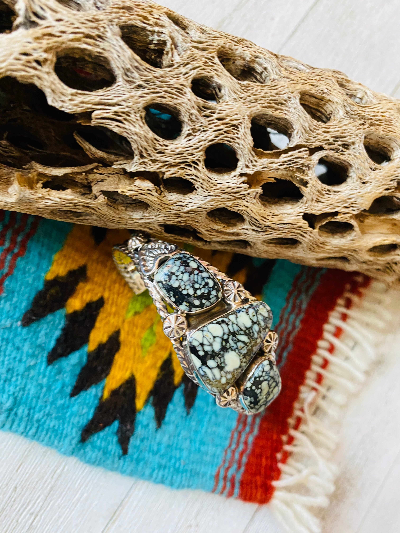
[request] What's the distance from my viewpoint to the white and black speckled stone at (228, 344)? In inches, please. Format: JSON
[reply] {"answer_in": 5.9}
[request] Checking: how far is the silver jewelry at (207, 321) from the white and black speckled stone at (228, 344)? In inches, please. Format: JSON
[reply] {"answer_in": 0.3}
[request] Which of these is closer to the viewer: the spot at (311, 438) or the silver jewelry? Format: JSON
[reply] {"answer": "silver jewelry"}
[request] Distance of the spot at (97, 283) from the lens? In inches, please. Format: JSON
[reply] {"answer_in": 7.2}
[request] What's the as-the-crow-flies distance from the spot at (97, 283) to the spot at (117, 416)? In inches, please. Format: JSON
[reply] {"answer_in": 1.8}
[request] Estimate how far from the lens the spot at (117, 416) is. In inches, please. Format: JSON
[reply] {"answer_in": 7.1}
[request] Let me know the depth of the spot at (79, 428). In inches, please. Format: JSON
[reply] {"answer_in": 6.9}
